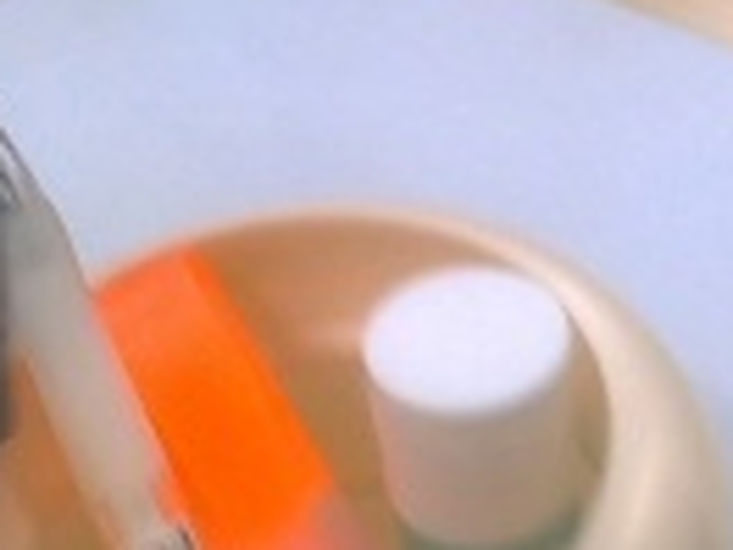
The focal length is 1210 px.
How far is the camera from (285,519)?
0.162 meters

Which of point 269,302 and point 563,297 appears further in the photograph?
point 269,302

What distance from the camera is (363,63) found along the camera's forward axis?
1.273ft

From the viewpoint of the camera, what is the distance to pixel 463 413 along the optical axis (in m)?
0.139

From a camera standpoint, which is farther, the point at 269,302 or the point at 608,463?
the point at 269,302

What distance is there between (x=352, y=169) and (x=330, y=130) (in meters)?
0.022

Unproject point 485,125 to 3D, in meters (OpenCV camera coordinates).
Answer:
(0.035, -0.044, 0.350)

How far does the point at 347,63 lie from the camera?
390mm

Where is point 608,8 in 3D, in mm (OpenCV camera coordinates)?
(79, -88, 391)

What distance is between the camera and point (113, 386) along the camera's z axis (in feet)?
0.504

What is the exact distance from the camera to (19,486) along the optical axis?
152 millimetres

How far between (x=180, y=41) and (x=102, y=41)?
0.031m

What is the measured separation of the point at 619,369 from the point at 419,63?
10.07 inches

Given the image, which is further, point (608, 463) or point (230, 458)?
point (230, 458)

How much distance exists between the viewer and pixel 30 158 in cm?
37.6

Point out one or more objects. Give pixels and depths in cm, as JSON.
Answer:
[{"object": "orange highlighter", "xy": [252, 480], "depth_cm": 16.2}, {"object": "white cap", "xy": [469, 436], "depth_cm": 13.9}]

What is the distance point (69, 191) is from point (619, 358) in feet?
0.818

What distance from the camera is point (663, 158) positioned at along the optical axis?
1.070 feet
